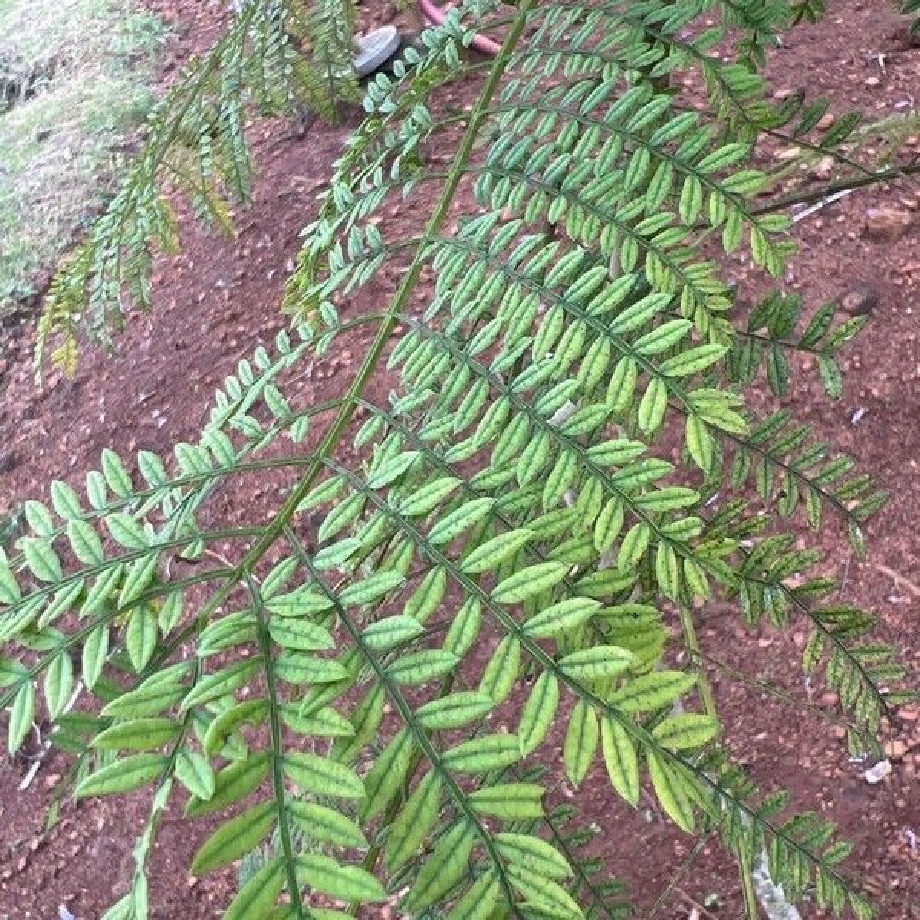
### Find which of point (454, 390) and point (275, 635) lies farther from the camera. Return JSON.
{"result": "point (454, 390)"}

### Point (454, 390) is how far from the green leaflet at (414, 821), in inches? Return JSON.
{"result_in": 10.3}

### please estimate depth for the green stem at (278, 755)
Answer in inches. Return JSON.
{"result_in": 24.4}

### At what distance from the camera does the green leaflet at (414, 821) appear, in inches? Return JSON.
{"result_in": 24.6}

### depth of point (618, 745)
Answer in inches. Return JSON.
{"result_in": 25.5}

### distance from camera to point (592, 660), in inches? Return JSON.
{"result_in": 25.5}

